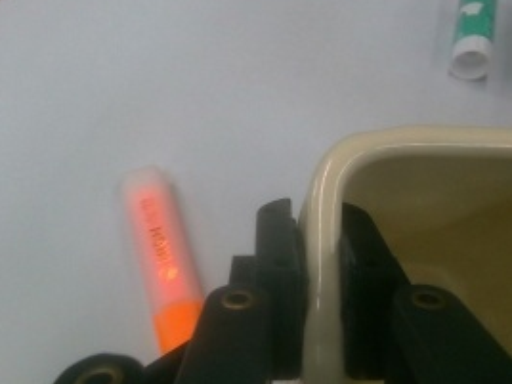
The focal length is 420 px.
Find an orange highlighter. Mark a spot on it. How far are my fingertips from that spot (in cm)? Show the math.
Where the fingertips would meet: pixel (305, 235), depth ~ 11.4 cm
Orange highlighter: pixel (167, 264), depth ~ 19.9 cm
Forward = object depth - fingertip depth = 19.9 - 11.4 = 8.5 cm
Right of the fingertips ~ -5.9 cm
Down from the fingertips ~ 1.9 cm
Straight-line distance = sqrt(forward**2 + right**2 + down**2) = sqrt(8.5**2 + (-5.9)**2 + 1.9**2) = 10.5 cm
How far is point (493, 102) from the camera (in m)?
0.273
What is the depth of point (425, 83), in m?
0.279
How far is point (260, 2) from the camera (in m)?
0.313
